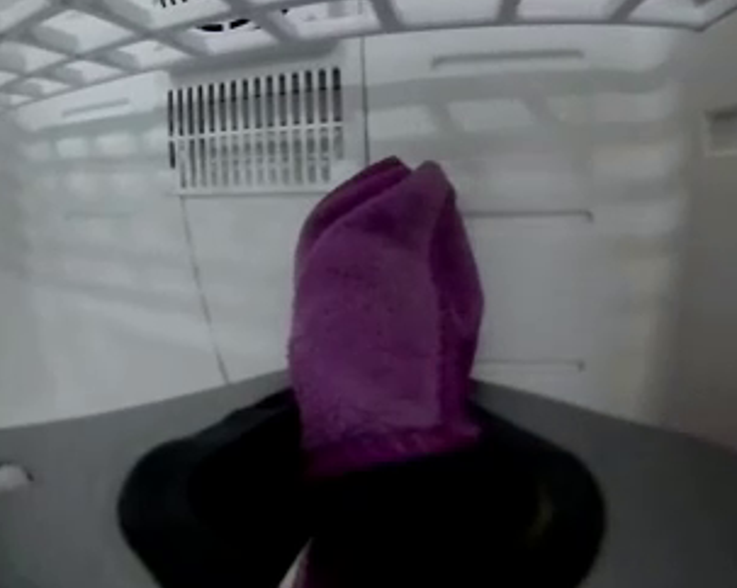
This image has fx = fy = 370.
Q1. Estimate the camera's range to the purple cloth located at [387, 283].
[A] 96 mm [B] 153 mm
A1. [A]

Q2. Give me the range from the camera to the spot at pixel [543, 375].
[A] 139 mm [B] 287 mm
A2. [A]

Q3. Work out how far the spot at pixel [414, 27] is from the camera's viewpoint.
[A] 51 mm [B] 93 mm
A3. [B]

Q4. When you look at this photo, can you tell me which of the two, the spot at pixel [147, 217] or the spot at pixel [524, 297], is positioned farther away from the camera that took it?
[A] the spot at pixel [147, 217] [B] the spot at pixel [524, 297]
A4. [A]

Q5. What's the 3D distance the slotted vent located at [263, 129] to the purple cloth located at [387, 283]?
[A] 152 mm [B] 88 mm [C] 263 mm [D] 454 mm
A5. [B]

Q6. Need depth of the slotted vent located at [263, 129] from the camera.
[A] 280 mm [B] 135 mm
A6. [B]

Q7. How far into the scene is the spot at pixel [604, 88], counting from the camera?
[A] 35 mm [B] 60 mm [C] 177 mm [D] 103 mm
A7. [D]

